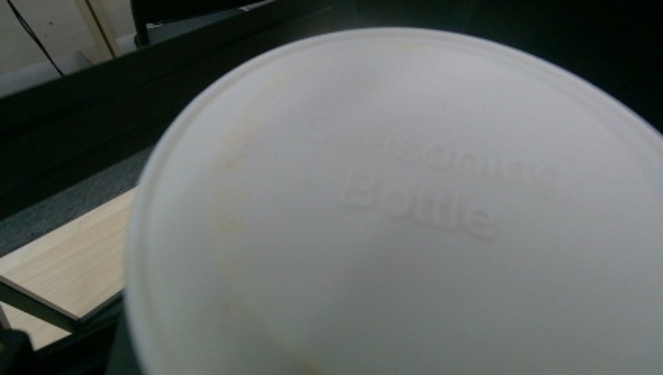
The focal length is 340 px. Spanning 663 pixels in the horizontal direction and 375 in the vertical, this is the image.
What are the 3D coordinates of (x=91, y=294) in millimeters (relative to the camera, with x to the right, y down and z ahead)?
(-236, 105, 331)

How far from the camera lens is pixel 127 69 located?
0.29 meters

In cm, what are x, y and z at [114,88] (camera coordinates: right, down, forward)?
(-18.9, -8.7, 29.4)

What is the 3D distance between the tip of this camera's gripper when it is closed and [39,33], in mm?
1525

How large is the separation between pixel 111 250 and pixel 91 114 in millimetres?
148

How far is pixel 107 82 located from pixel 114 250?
17.7cm

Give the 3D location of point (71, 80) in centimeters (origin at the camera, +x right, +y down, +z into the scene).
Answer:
(-20.8, -8.6, 26.8)

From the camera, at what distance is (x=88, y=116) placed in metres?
0.29

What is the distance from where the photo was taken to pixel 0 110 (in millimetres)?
249

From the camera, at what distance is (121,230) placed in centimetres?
37.4

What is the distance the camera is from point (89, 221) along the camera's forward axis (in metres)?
0.38

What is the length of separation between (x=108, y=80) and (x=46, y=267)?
0.21 meters

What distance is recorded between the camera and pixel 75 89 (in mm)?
274

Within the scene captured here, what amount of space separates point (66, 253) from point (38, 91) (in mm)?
181

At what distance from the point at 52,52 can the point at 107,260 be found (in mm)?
1262

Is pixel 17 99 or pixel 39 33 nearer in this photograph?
pixel 17 99

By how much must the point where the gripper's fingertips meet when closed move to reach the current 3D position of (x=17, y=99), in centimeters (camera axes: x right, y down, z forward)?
(-24.4, -7.4, 13.8)

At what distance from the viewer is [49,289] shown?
33.4cm

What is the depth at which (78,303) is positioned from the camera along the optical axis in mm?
326

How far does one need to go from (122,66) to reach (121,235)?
18.4 cm

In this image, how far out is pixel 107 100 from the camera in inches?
11.62
